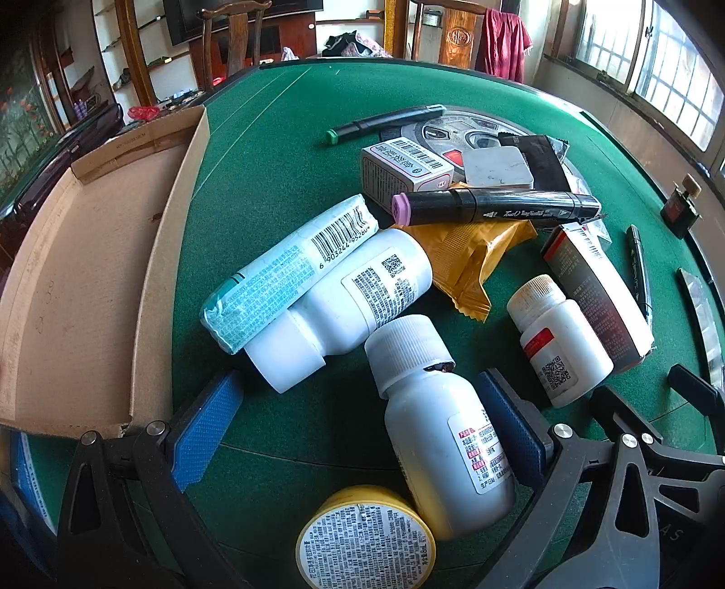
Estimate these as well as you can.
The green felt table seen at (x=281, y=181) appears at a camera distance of 19.4 centimetres.
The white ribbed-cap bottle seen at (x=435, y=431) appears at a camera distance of 7.6 centimetres.
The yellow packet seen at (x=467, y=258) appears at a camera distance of 12.2 centimetres.
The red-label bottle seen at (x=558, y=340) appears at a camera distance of 9.4 centimetres.
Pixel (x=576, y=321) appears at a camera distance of 9.2 centimetres.
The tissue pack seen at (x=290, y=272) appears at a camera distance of 9.1 centimetres.
